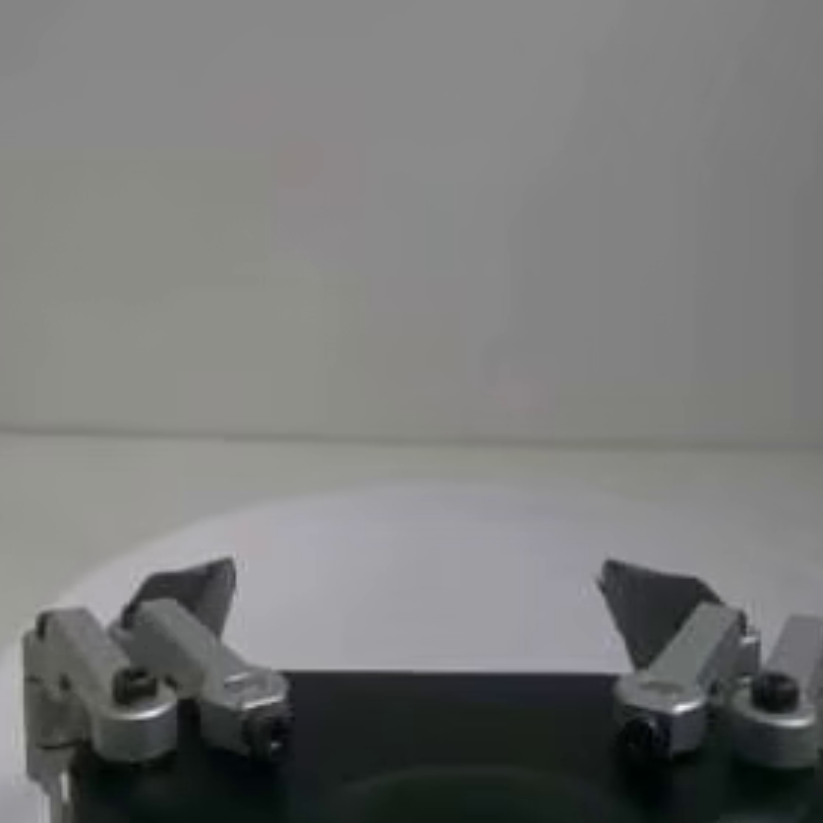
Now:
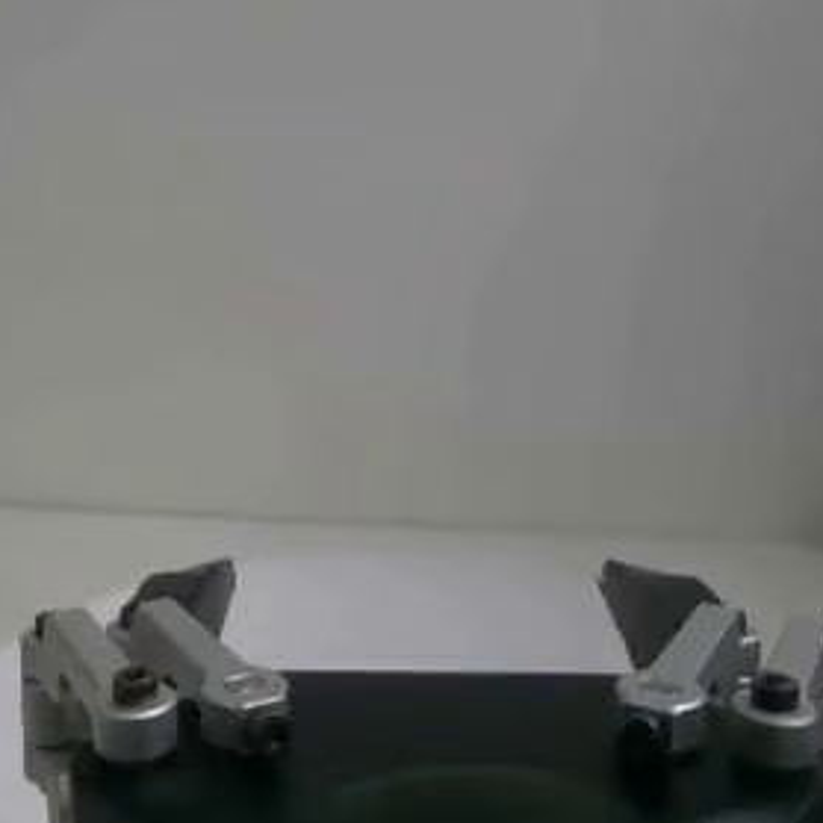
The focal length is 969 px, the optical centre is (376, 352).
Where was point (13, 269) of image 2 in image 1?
[50, 196]
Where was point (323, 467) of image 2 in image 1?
[373, 390]
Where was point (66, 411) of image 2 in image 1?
[111, 339]
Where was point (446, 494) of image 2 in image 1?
[500, 414]
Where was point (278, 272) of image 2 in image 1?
[321, 191]
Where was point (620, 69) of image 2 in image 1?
out of view
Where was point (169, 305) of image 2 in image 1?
[210, 228]
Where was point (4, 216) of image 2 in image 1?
[37, 141]
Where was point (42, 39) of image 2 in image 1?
out of view
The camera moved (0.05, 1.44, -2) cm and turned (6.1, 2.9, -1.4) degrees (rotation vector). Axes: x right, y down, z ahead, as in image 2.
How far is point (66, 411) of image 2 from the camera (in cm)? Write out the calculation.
Match in image 1: (111, 339)
Lens distortion: small
Corrected for the turn = (111, 339) rotated by (-6.1, -2.9, 1.4) degrees = (55, 436)
Disparity in y = 436 − 411 = 25 px
Pixels from centre = 436 − 352 = 84 px
Depth = (focal length × move down − pixels from centre × move ahead) ÷ disparity = (969 × 1.44 − 84 × (-2)) ÷ 25 = (1395.36 − (-168)) ÷ 25 = 1563.36 ÷ 25 = 62.5 cm
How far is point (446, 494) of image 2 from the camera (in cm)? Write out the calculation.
Match in image 1: (500, 414)
Lens distortion: small
Corrected for the turn = (500, 414) rotated by (-6.1, -2.9, 1.4) degrees = (449, 521)
Disparity in y = 521 − 494 = 27 px
Pixels from centre = 521 − 352 = 169 px
Depth = (focal length × move down − pixels from centre × move ahead) ÷ disparity = (969 × 1.44 − 169 × (-2)) ÷ 27 = (1395.36 − (-338)) ÷ 27 = 1733.36 ÷ 27 = 64.2 cm
